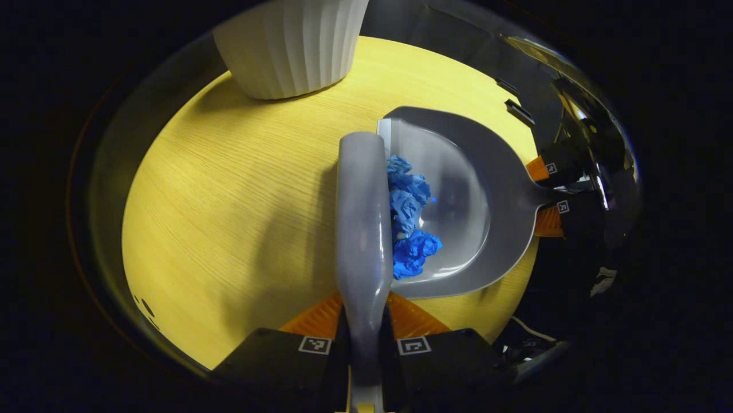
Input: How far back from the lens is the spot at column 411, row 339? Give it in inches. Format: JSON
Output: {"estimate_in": 2.7}
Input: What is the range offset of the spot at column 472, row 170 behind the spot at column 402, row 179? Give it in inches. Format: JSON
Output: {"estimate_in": 2.0}
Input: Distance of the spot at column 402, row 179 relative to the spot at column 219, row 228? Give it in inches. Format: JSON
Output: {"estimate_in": 7.9}
